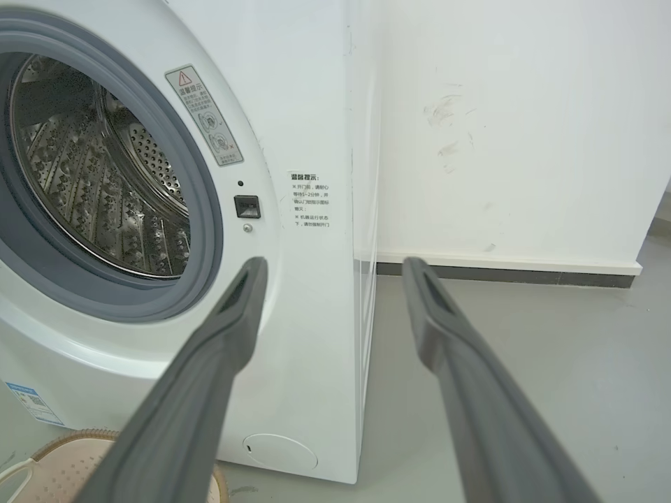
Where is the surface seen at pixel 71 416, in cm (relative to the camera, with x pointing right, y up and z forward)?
(-45.4, -28.4, 56.7)

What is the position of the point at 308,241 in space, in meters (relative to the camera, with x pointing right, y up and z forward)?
(-0.024, 0.009, 0.297)

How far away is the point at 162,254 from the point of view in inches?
27.22

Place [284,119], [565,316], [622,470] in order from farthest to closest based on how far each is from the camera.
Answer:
[565,316] > [622,470] > [284,119]

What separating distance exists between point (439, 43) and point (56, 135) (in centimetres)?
72.8

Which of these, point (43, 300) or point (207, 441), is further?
point (43, 300)

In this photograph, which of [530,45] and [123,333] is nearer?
[123,333]

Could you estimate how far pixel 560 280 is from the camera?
0.923 meters

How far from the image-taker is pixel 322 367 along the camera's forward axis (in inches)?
15.10

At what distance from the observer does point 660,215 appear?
1.109m

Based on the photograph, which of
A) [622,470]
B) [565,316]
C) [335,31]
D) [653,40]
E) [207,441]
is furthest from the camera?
[565,316]

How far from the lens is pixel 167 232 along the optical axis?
2.372 feet

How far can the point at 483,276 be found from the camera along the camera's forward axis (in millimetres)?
956

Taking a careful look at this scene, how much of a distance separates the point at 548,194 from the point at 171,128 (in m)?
0.838

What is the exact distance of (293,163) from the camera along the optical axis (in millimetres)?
262

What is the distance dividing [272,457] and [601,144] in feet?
2.948

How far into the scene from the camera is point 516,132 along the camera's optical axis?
0.761m

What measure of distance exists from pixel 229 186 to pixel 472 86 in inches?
25.47

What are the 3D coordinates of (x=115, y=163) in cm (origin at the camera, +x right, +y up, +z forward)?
(-46.6, 18.7, 70.8)

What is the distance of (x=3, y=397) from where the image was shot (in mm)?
689

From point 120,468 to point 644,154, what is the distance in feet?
3.333

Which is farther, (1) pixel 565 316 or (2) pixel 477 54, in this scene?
(1) pixel 565 316

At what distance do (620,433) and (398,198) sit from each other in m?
0.647
